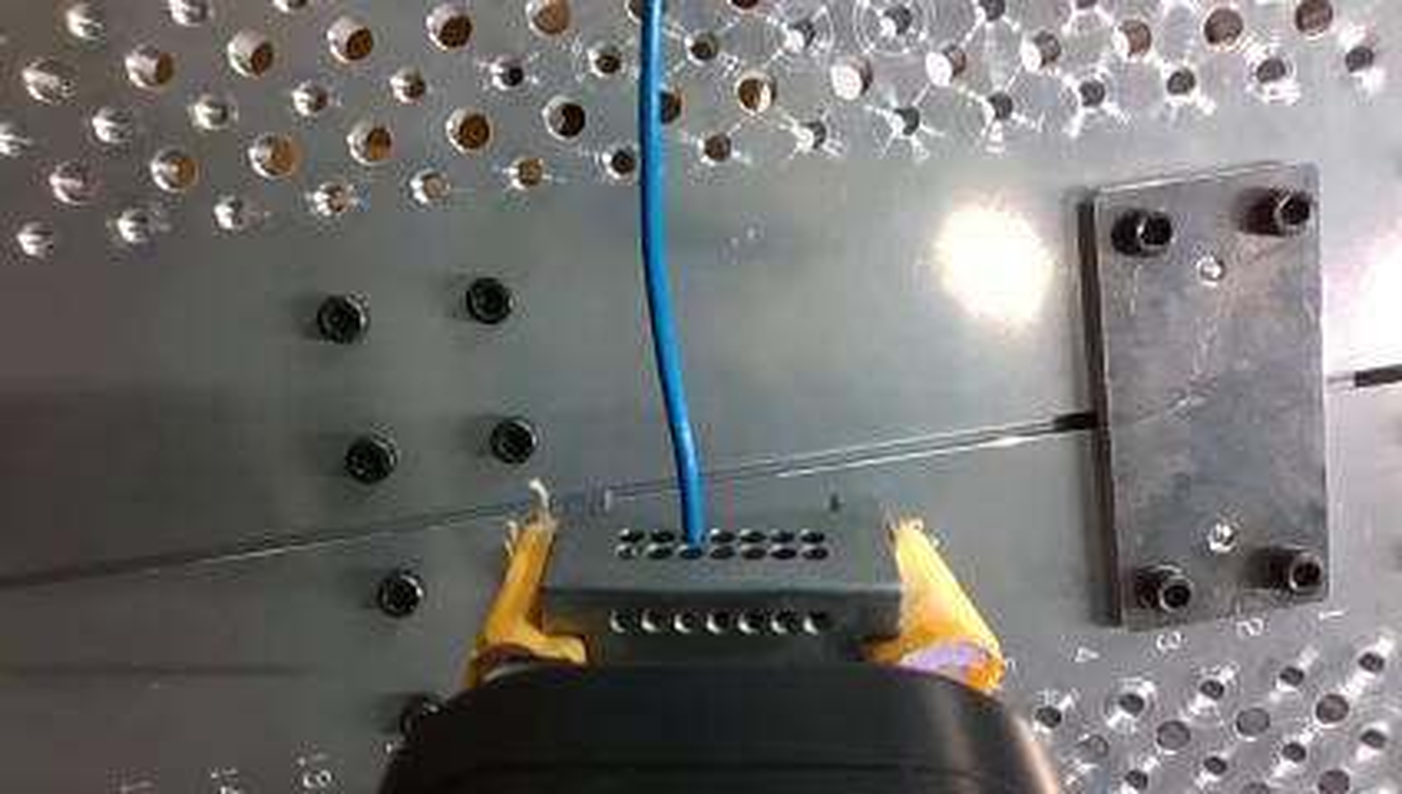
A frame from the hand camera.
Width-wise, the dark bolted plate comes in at 2.0 in.
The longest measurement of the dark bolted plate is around 3.9 in.
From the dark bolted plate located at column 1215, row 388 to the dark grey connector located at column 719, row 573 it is 6.2 in.
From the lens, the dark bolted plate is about 8.7 in away.
